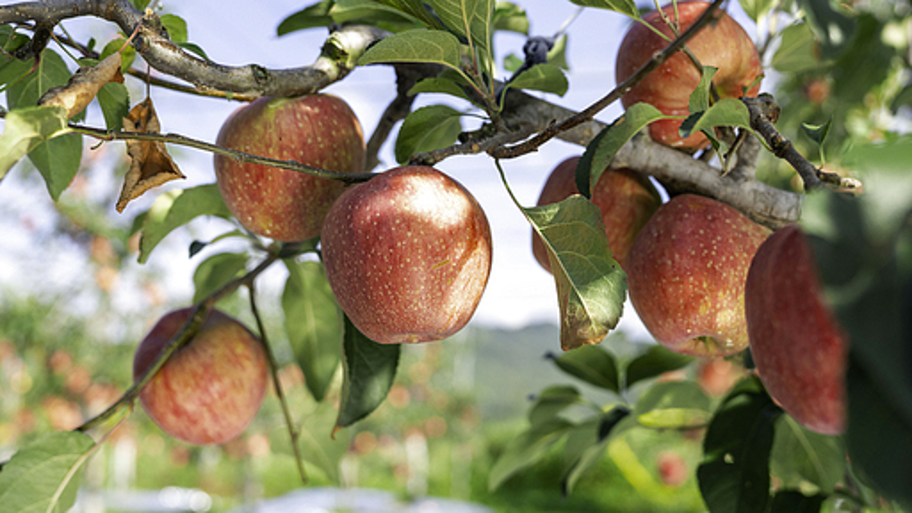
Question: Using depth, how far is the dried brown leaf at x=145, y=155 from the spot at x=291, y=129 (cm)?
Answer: Around 9.9 cm.

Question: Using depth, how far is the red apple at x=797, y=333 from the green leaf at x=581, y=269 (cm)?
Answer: Around 10.6 cm.

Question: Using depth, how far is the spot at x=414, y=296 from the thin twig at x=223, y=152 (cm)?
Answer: Around 11.8 cm.

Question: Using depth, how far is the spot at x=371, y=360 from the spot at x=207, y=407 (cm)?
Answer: Around 18.2 cm.

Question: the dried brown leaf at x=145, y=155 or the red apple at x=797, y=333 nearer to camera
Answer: The red apple.

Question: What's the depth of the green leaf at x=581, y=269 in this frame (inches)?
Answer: Around 14.8 in.

